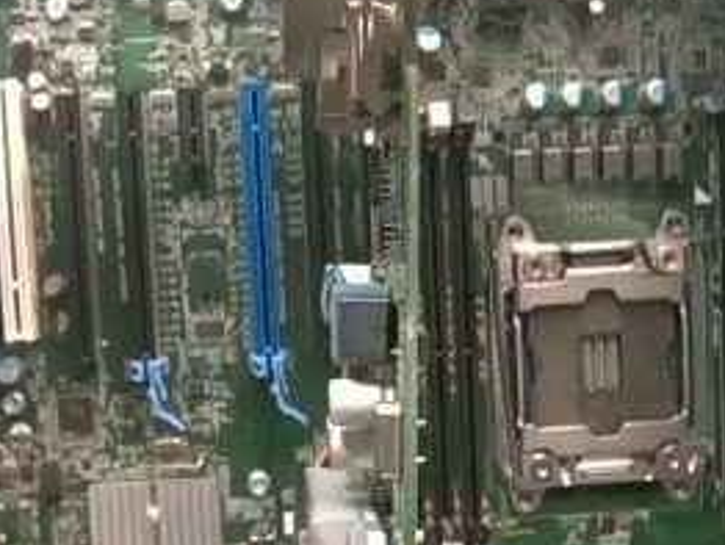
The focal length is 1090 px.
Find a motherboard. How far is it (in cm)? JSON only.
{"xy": [164, 255], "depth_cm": 37.2}
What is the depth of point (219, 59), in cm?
36.8
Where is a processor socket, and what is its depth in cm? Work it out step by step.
Location: (599, 383)
Edge pixels: (595, 241), (604, 485)
Size in pixels = sqrt((604 - 595)**2 + (485 - 241)**2) = 244 px
Real size ~ 8.5 cm
Depth = focal length * real size / size in pixels = 1090 * 8.5 / 244 = 38.0 cm
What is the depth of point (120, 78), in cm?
36.8
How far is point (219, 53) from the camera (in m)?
0.37
